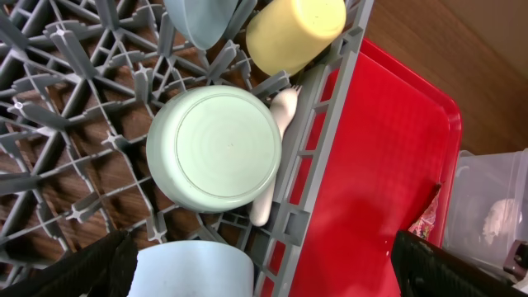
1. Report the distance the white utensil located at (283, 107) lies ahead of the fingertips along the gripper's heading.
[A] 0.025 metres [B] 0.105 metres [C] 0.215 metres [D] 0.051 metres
[C] 0.215 metres
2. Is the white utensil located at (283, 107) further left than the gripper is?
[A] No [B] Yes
[A] No
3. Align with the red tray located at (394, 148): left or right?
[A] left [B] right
[B] right
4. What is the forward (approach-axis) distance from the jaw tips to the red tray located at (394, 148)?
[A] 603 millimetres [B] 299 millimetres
[B] 299 millimetres
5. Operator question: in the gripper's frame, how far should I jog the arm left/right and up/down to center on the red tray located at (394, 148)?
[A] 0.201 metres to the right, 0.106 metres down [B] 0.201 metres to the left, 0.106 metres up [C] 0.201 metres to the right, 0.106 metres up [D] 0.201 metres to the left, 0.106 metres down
[A] 0.201 metres to the right, 0.106 metres down
